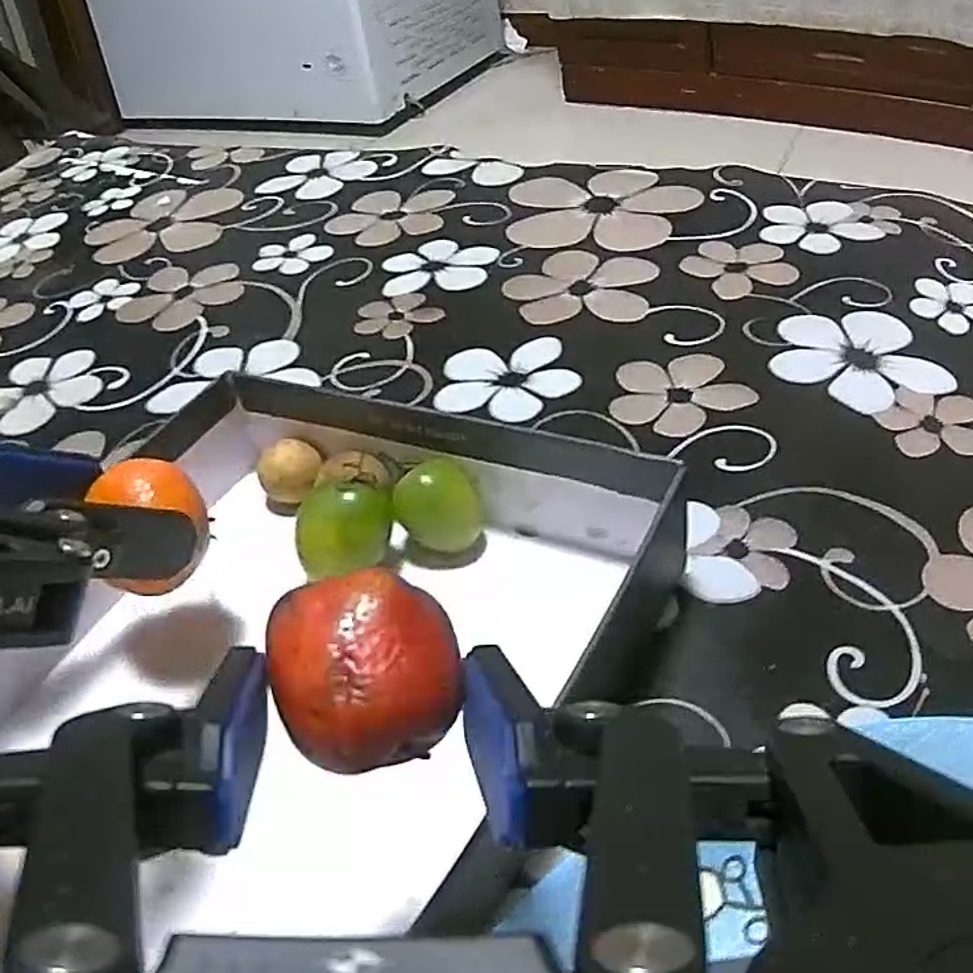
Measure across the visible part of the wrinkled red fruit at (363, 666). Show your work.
Real size ~ 2.8 cm
Opposite edges: (339, 576), (390, 763)
Size in pixels = sqrt((390 - 339)**2 + (763 - 576)**2) = 194 px
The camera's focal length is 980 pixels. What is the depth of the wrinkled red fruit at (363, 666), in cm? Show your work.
Distance = focal length * real size / size in pixels = 980 * 2.8 / 194 = 14.1 cm
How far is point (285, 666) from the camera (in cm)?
13.7
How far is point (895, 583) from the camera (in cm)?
26.1
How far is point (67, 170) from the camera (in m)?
0.73
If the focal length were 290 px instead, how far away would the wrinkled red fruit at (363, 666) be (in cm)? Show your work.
Distance = focal length * real size / size in pixels = 290 * 2.8 / 194 = 4.2 cm
